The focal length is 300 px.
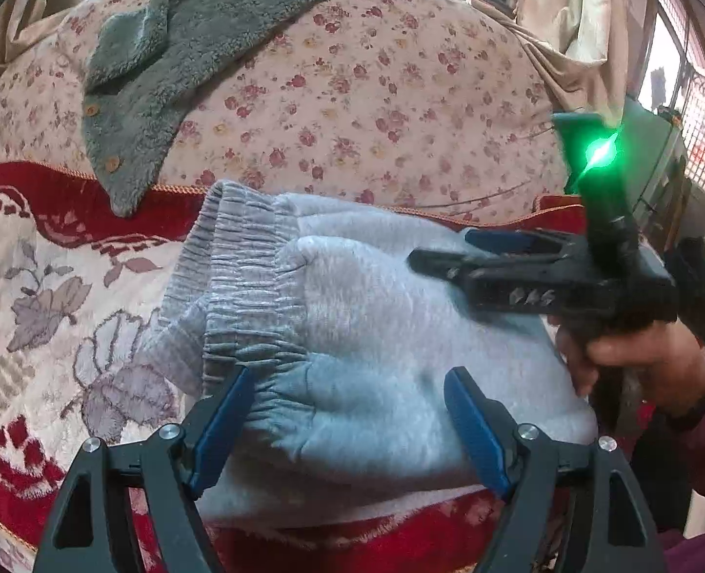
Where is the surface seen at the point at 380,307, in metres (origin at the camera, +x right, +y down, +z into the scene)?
(0.013, 0.010, 0.138)

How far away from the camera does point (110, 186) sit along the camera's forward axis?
0.323m

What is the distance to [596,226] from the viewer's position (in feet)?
0.373

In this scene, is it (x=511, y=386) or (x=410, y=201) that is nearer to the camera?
(x=511, y=386)

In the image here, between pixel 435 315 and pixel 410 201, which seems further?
pixel 410 201

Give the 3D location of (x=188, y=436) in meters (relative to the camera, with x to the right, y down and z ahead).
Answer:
(-0.046, 0.042, 0.068)

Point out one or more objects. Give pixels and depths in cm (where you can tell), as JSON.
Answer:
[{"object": "folded grey pants", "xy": [376, 351], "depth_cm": 13.0}, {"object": "red floral sofa cover", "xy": [34, 273]}]

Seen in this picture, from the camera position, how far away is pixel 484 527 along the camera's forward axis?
15.5cm

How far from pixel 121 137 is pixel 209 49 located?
0.618 feet

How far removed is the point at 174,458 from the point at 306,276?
3.78 inches

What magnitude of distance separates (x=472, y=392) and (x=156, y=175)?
47.4cm

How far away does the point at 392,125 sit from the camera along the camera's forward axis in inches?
18.46

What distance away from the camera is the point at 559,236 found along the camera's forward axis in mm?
180

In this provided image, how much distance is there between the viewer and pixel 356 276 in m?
0.142

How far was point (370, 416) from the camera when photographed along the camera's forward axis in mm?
112

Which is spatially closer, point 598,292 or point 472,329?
point 598,292

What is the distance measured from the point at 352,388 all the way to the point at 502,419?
0.061 m

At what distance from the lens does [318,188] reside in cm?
45.2
